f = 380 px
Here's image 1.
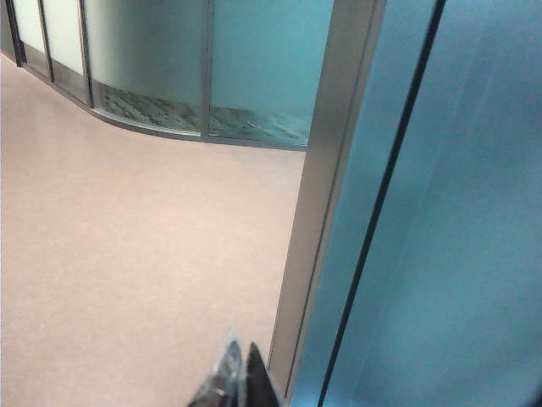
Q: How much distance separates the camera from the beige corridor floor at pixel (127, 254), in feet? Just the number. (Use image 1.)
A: 4.6
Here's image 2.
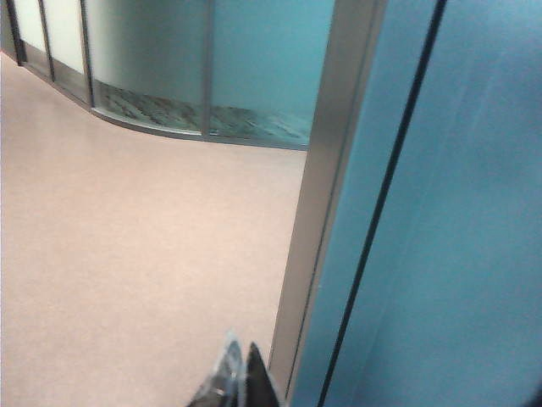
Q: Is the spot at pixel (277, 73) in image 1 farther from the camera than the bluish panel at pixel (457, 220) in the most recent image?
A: yep
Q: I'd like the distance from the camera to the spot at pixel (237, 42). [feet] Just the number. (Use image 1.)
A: 7.1
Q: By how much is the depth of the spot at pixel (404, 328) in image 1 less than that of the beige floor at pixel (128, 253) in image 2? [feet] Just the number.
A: 3.7
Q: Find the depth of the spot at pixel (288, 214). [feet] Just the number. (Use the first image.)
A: 5.9
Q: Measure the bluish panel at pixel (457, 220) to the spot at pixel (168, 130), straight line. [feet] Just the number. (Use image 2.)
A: 7.7
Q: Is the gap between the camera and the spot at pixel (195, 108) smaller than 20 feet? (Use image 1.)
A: yep
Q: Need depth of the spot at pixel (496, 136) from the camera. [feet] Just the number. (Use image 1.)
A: 0.7
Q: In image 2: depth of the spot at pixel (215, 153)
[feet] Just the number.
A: 7.5
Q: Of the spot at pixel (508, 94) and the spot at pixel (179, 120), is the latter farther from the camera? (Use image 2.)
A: yep
